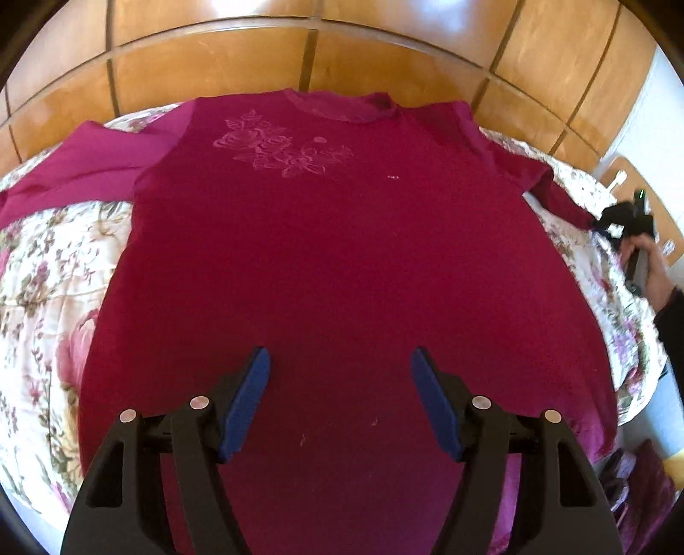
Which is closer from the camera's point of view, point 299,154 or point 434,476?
point 434,476

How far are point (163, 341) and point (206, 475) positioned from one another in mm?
98

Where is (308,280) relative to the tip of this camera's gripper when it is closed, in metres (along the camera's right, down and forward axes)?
(-0.020, -0.036, 0.023)

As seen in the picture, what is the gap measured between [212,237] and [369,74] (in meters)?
0.446

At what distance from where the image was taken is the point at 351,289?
0.155 m

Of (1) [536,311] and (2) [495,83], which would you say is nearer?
(1) [536,311]

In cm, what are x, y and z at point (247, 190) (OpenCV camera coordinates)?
(-7.3, -7.0, 18.5)

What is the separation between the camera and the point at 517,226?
225mm

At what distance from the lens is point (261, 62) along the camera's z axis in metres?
0.325

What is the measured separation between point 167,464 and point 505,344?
8.31 inches

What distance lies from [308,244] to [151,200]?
0.140 meters

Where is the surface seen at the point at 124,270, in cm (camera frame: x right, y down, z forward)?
(-14.4, -0.8, 13.0)

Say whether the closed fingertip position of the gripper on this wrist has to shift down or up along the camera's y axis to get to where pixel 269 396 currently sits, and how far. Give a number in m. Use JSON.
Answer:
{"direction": "down", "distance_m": 0.020}

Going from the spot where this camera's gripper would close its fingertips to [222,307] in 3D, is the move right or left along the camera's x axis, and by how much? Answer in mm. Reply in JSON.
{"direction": "left", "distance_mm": 65}

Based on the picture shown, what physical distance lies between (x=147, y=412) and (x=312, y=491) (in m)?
0.090

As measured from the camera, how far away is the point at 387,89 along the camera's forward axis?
1.356 feet

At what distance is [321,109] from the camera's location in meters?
0.272

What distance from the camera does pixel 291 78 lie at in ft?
1.203

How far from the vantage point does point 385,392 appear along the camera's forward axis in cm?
12.5

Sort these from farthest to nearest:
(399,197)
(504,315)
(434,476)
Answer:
(399,197), (504,315), (434,476)

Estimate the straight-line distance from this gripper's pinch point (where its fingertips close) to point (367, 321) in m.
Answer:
0.024

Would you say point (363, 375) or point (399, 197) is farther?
point (399, 197)

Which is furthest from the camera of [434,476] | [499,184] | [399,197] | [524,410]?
[499,184]

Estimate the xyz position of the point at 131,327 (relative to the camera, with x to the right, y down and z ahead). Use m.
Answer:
(-0.122, 0.026, 0.114)

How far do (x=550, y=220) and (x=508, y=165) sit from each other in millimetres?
103

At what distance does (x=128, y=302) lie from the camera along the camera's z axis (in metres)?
0.121

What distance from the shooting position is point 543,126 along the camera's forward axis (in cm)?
47.7
